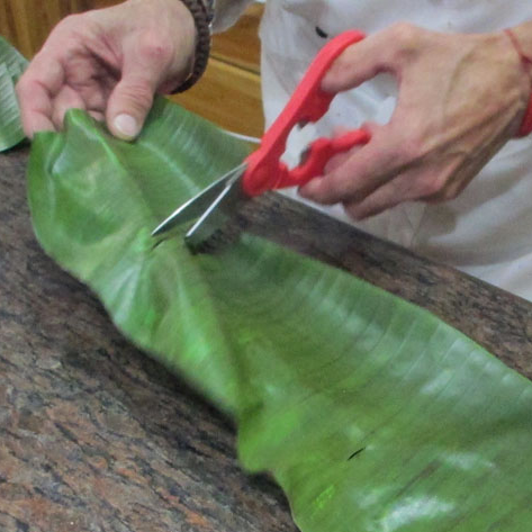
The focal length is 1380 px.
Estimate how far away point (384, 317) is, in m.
0.845
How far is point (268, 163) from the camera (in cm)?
90.2
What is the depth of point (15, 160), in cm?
105.7
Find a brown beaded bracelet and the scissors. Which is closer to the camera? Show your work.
Brown beaded bracelet: at (196, 16), depth: about 107.3 cm
Scissors: at (270, 155), depth: about 90.0 cm
Depths: 90.0 < 107.3
Closer: scissors
